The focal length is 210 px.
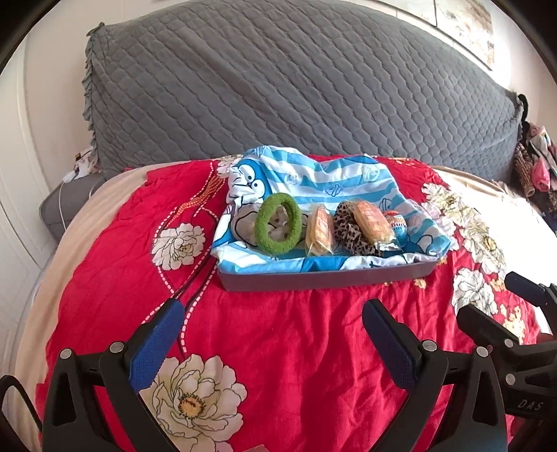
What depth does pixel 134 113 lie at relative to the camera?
47.1 centimetres

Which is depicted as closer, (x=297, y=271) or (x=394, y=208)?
(x=297, y=271)

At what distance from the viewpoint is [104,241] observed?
0.938ft

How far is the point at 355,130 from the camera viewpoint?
57.8 centimetres

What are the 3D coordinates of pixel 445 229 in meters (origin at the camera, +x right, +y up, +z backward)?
(0.327, 0.016, -0.317)

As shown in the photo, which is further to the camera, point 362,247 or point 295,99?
point 295,99

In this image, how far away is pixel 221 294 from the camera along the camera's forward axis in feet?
0.854

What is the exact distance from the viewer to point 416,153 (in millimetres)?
618

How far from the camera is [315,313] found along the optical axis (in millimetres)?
240

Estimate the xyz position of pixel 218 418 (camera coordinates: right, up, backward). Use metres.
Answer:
(-0.056, -0.178, -0.151)

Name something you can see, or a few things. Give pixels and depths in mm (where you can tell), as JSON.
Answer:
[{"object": "red floral bedspread", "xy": [279, 329], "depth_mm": 229}, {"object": "grey tray", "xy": [327, 276], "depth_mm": 246}, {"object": "blue striped cartoon cloth", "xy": [330, 180], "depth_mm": 376}, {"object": "wrapped cake", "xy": [320, 229], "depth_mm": 279}, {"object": "green hair ring", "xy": [277, 223]}, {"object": "blue-red egg toy", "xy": [397, 223], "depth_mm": 278}]

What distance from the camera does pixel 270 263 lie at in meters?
0.238

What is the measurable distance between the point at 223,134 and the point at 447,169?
825mm

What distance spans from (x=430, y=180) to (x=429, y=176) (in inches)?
1.16

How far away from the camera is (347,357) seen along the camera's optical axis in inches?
7.62

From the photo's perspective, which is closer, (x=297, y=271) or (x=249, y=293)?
(x=297, y=271)

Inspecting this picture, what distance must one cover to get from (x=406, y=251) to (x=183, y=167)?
50.2 cm

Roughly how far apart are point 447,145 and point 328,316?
2.798ft
